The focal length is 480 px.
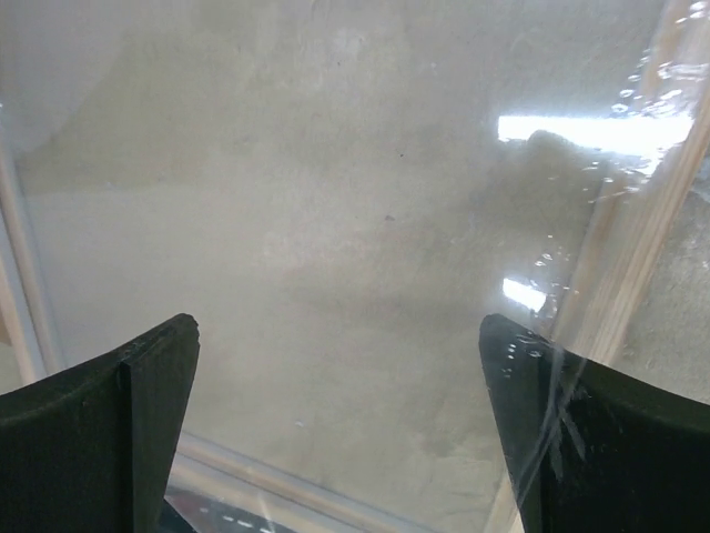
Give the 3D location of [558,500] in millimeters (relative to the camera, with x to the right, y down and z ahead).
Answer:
(41, 47, 97)

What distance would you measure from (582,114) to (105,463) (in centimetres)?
16.8

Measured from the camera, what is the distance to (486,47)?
16.4 centimetres

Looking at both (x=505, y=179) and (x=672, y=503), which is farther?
(x=505, y=179)

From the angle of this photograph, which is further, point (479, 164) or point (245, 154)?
point (245, 154)

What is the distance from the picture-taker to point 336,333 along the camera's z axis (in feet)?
0.78

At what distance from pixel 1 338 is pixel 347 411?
0.910ft

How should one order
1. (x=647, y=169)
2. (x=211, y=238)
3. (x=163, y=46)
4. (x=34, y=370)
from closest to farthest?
(x=647, y=169)
(x=163, y=46)
(x=211, y=238)
(x=34, y=370)

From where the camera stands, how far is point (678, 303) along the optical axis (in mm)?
176

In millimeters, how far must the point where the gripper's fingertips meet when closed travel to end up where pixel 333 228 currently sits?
73

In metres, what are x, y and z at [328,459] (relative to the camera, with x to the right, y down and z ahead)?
(-0.015, 0.112, 0.277)

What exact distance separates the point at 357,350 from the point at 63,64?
0.650ft

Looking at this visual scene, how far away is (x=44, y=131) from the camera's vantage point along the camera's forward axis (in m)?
0.25

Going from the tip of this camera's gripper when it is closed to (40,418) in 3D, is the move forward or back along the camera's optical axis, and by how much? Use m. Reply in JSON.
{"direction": "back", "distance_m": 0.078}

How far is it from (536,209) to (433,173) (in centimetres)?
4.1

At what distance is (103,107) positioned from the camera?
23.0 centimetres

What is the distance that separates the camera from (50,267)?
0.971 feet

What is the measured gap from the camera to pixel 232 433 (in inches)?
11.78

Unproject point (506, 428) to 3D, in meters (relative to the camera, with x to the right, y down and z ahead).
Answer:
(0.040, 0.043, 0.128)

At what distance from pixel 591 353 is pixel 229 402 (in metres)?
0.20

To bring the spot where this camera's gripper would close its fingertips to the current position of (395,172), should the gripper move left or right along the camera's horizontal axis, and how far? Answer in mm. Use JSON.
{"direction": "right", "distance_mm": 21}

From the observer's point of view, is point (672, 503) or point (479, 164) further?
point (479, 164)

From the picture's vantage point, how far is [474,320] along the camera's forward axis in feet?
0.68

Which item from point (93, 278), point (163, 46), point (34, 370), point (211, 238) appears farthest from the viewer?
point (34, 370)

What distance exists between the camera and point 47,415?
0.239 ft

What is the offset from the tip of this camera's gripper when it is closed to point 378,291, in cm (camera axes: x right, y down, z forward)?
(1.6, -0.6, 6.9)

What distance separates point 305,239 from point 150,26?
0.369 ft
